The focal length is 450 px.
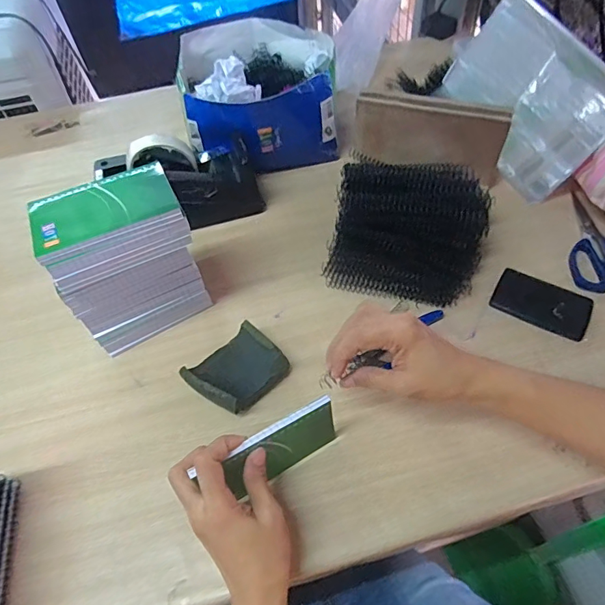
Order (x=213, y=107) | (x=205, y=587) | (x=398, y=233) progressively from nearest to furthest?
(x=205, y=587), (x=398, y=233), (x=213, y=107)

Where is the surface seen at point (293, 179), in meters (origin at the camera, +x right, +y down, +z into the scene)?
(-0.014, -0.188, 0.689)

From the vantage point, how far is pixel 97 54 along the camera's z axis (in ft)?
7.337

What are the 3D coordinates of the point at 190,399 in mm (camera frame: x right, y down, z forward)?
(-119, 103, 478)

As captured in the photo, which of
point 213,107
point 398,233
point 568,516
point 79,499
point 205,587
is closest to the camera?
point 205,587

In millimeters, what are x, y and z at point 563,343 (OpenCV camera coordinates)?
(292, 46, 505)

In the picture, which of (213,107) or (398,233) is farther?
(213,107)

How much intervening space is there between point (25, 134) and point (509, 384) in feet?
2.910

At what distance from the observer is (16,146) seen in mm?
808

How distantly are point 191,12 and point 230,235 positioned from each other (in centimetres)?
156.8

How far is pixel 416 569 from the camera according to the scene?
1.926 feet

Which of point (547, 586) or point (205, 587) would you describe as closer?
point (205, 587)

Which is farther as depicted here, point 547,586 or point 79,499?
point 547,586

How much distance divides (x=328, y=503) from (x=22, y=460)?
0.308 m

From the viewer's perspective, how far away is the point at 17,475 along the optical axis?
442 millimetres

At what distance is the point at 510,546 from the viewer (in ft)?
3.826

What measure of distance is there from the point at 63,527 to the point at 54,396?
0.457ft

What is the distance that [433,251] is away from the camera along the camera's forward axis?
0.526 meters

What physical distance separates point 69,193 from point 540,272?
0.541 meters

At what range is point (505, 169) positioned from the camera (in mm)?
668

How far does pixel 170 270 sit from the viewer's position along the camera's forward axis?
0.488 meters

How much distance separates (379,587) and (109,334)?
1.507 ft

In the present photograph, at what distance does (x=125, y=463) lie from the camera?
0.449 metres
